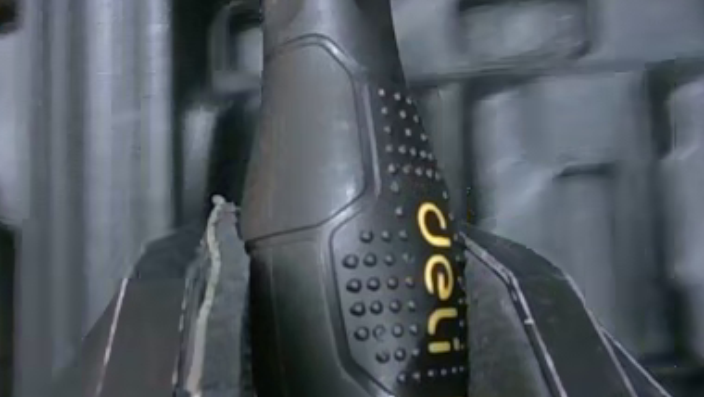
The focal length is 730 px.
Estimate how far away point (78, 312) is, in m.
0.118
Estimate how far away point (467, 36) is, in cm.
12.7
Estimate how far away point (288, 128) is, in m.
0.088
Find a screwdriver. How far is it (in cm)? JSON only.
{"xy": [358, 301], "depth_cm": 8.0}
